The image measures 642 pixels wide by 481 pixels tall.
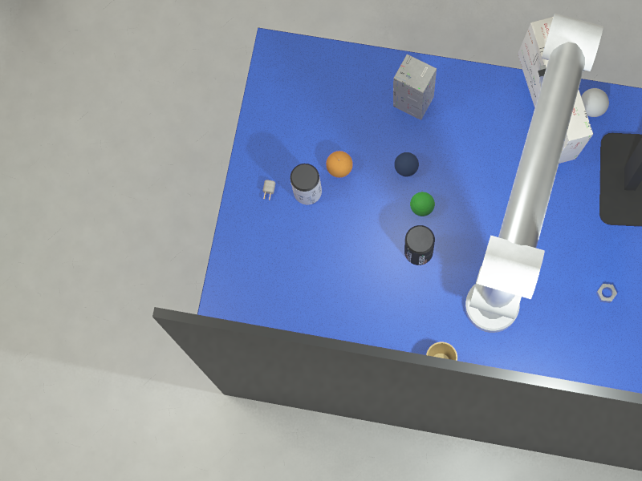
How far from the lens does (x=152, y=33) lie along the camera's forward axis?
161.80 inches

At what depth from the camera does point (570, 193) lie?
3.135 m

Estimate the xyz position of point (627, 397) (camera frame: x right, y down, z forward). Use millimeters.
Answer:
(583, 298, 2583)

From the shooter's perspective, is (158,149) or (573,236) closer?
(573,236)

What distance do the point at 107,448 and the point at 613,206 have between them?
159.7cm

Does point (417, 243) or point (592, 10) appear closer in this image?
point (417, 243)

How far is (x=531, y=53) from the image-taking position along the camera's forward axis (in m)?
3.019

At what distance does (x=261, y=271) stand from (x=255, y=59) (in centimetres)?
51.9

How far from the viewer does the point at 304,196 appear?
3.087 m

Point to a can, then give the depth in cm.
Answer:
(419, 244), 299.8 cm

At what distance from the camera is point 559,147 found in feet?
8.372

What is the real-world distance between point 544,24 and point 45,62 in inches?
68.83

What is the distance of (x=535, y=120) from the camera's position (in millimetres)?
2579

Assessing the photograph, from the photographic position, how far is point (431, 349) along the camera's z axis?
2997 millimetres

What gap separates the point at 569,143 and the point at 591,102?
23.4cm

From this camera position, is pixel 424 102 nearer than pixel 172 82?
Yes

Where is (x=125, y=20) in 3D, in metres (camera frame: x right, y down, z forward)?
(-0.592, -0.668, 4.124)

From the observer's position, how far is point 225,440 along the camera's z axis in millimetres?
3809
